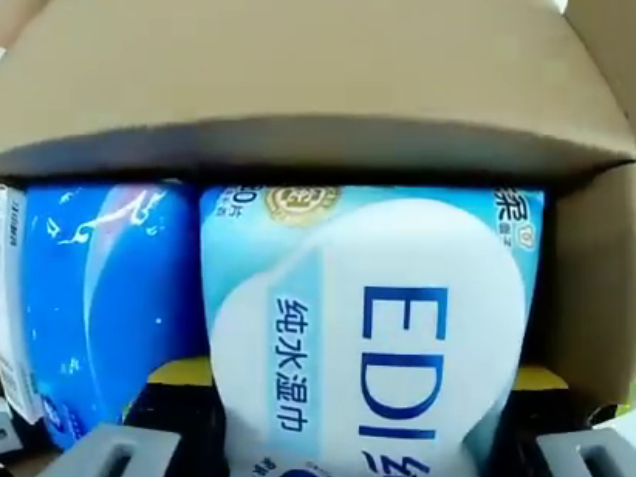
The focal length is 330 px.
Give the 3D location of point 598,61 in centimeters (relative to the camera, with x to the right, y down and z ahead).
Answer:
(9.2, -5.7, 6.5)

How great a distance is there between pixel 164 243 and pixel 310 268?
5.0 centimetres

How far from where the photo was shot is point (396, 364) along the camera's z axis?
67 millimetres

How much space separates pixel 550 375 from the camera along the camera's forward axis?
78 millimetres

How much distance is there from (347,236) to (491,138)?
0.132 ft

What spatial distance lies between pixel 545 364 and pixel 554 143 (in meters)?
0.072

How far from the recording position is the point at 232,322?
7.8 cm

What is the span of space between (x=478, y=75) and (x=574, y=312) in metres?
0.074

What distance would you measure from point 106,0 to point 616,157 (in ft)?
0.658

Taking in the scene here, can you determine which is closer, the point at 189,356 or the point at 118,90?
the point at 118,90

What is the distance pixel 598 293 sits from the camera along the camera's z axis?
0.214 ft

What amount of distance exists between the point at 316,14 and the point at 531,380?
0.125m

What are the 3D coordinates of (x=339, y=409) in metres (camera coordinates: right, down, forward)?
(0.005, 0.041, 0.070)

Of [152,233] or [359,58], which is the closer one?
[359,58]

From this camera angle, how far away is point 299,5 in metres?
0.076

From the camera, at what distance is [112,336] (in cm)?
8.9

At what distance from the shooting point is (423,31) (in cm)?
7.1

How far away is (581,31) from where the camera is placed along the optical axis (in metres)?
0.069

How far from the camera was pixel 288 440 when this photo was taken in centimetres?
7.3

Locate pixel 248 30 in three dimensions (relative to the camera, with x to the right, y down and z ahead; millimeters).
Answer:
(-20, -55, 73)
